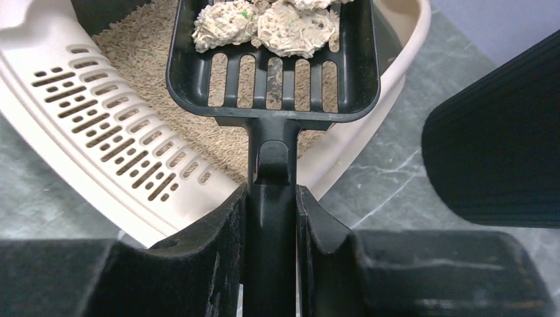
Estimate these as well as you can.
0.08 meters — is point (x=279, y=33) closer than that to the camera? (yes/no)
No
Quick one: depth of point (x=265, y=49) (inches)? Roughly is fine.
6 inches
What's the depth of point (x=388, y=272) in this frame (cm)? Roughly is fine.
3 centimeters
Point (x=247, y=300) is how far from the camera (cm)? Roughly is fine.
11 centimeters
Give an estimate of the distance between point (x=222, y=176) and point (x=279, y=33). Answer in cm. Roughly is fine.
12 centimeters
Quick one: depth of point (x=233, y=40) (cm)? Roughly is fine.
16 centimeters
